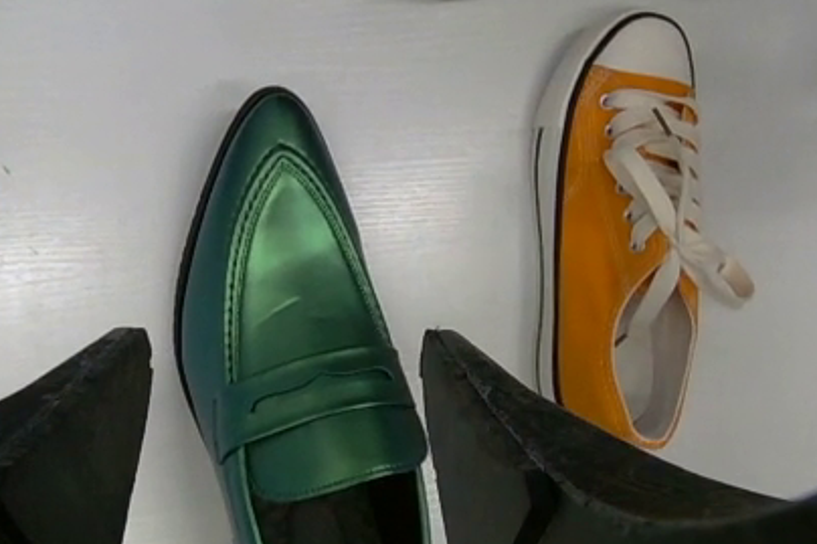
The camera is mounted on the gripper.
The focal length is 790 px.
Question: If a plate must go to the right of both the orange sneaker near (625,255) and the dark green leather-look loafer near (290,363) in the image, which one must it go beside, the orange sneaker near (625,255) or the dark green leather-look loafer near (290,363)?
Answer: the orange sneaker

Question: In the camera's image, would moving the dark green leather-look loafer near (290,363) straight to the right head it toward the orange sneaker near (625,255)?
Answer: yes

